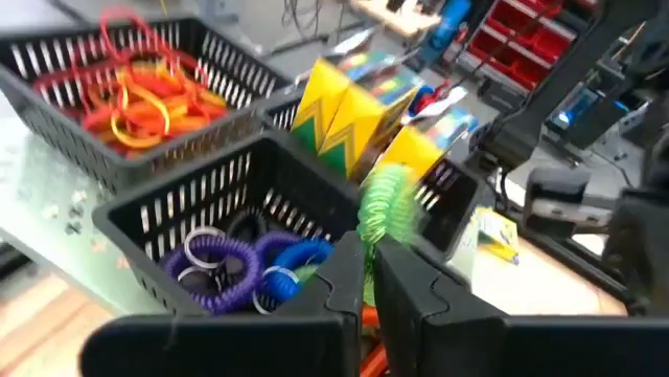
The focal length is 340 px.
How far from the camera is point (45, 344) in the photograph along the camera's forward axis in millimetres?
260

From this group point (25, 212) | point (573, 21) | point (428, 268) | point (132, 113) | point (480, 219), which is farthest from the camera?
point (573, 21)

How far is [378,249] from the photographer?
0.297ft

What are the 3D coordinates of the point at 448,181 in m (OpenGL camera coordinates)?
(0.093, 0.008, -0.282)

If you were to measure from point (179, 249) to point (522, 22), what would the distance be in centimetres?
434.1

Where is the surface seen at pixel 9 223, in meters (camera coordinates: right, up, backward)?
(-0.163, -0.016, -0.167)

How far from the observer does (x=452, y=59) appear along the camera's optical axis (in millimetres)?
3389

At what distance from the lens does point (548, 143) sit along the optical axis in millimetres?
3358

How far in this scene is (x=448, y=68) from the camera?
3.35 metres

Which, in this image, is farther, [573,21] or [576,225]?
[573,21]

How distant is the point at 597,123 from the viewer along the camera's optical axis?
3.18 m

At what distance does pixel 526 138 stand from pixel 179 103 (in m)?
0.53

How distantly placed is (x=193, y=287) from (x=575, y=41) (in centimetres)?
61.2

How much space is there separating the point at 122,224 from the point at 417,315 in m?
0.13

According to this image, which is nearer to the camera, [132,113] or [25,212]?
[25,212]

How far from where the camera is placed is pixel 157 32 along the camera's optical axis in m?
0.25

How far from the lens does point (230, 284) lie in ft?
0.57
